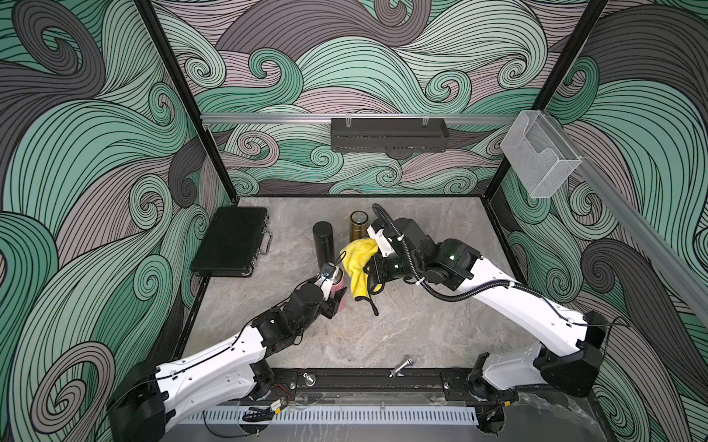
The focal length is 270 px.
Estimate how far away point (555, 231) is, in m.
0.88
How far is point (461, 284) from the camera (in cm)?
46.3
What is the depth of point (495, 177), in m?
1.18
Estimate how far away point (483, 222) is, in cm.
114.4
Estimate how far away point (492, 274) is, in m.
0.45
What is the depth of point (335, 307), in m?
0.69
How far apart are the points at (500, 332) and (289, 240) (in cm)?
80.7
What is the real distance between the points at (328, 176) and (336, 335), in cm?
66.2
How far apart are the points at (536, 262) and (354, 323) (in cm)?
69.1
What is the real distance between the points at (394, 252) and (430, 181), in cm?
78.3
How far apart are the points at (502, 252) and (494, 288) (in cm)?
71.0
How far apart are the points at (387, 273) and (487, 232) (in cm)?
69.1
